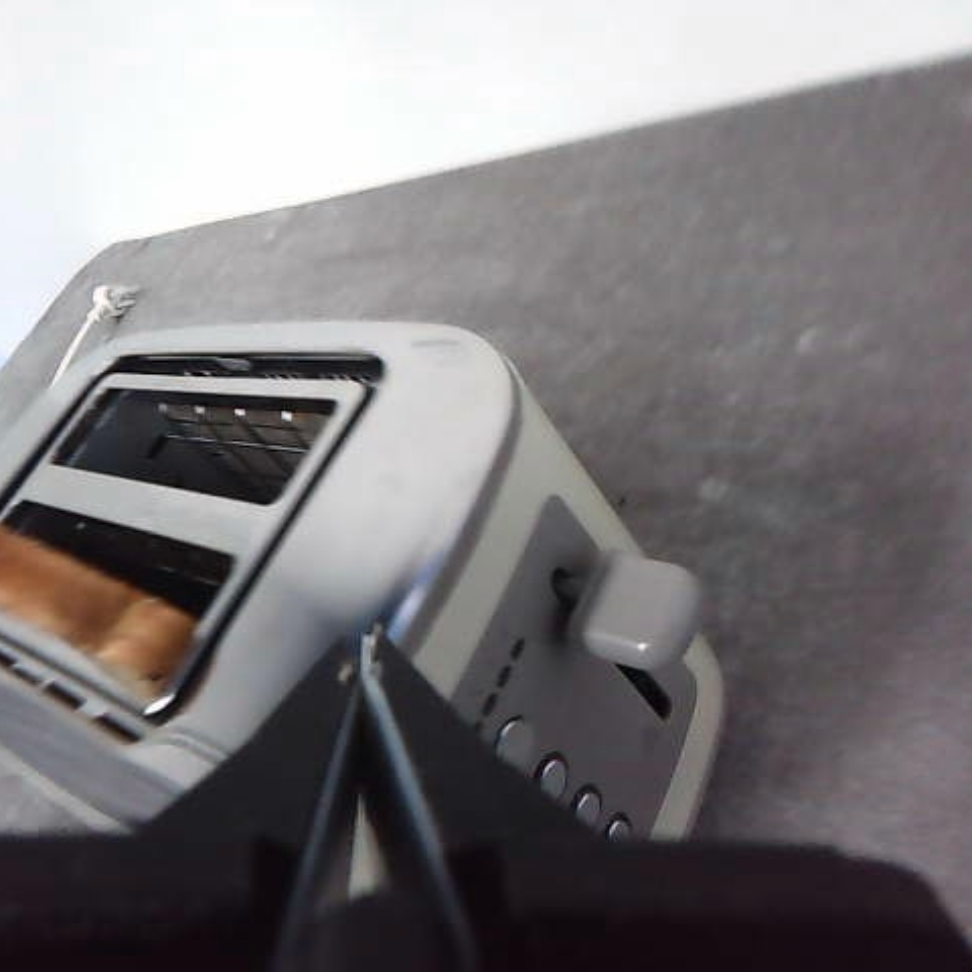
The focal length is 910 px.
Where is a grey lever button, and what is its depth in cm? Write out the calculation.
Location: (634, 604)
Edge pixels: (581, 592), (696, 631)
Apparent size = sqrt((696 - 581)^2 + (631 - 592)^2) = 121 px
True size: about 2.8 cm
Distance = focal length * true size / apparent size = 910 * 2.8 / 121 = 21.1 cm
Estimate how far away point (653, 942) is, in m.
0.05
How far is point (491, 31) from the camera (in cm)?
56.5
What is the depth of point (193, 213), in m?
0.89
